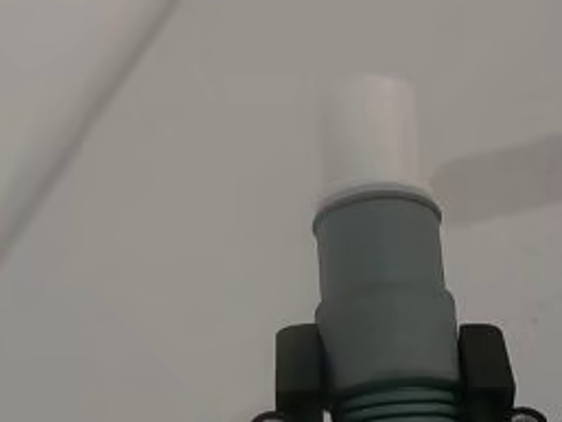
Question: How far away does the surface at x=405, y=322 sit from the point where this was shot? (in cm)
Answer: 13.2

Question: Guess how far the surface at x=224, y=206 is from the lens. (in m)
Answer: 0.235

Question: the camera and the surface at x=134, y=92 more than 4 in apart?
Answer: Yep

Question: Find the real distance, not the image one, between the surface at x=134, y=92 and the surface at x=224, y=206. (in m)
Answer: 0.059

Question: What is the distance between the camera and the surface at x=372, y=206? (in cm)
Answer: 14.1

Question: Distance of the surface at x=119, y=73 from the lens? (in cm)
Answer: 28.0

